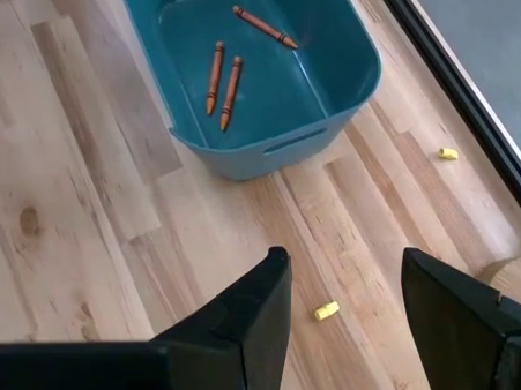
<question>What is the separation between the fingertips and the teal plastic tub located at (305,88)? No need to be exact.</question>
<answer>The teal plastic tub located at (305,88) lies roughly 14 inches from the fingertips.</answer>
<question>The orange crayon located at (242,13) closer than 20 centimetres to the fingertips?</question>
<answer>No</answer>
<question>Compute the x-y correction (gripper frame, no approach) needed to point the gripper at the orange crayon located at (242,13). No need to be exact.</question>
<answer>In the tool frame, pointing the fingers straight at the orange crayon located at (242,13) calls for a shift of 4 inches left and 4 inches up.</answer>
